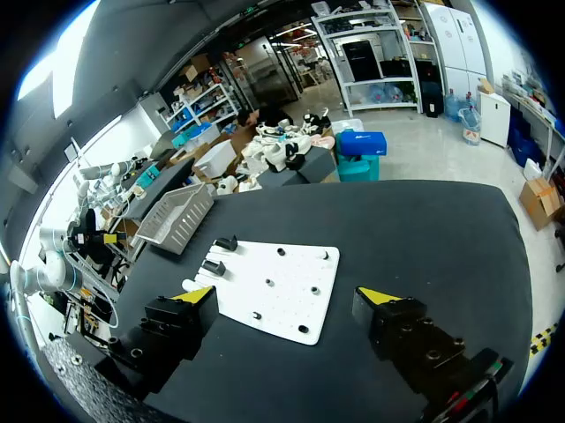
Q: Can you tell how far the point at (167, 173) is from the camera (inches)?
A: About 60.2 in.
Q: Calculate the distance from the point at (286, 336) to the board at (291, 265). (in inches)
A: 4.7 in
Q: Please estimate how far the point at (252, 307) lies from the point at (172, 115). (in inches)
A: About 219.5 in apart.
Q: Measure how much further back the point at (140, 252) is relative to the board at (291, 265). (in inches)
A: The point at (140, 252) sits 77.7 in further back.
